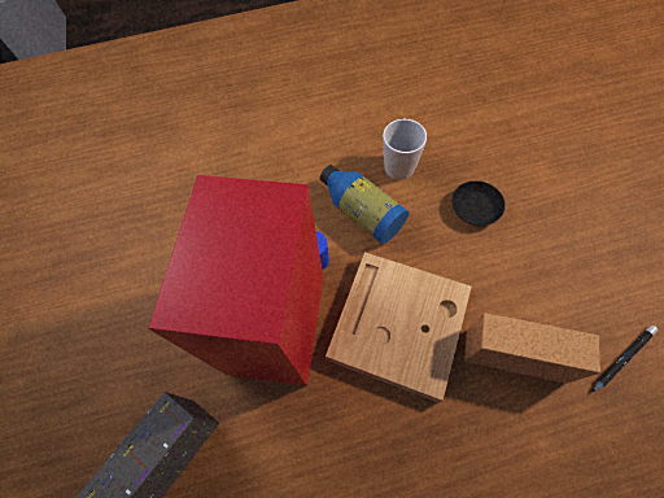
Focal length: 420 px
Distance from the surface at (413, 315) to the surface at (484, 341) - 10 cm
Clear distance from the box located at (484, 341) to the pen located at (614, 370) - 3 cm
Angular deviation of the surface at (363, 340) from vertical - 90°
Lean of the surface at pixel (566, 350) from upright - 90°
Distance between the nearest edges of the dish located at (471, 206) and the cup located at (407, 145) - 7 cm
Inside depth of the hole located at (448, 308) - 1 cm
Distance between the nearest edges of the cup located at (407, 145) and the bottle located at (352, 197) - 4 cm
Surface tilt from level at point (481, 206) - 0°
